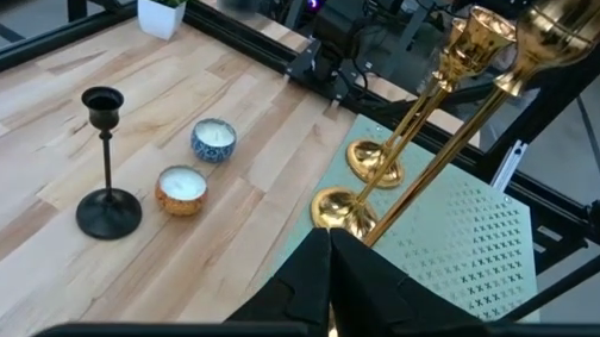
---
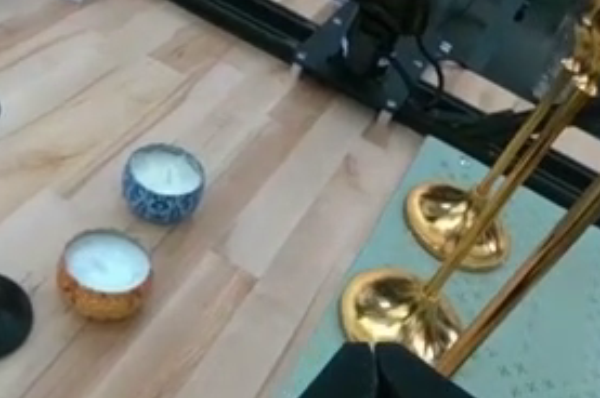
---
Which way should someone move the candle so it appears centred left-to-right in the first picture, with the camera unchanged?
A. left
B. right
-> B. right
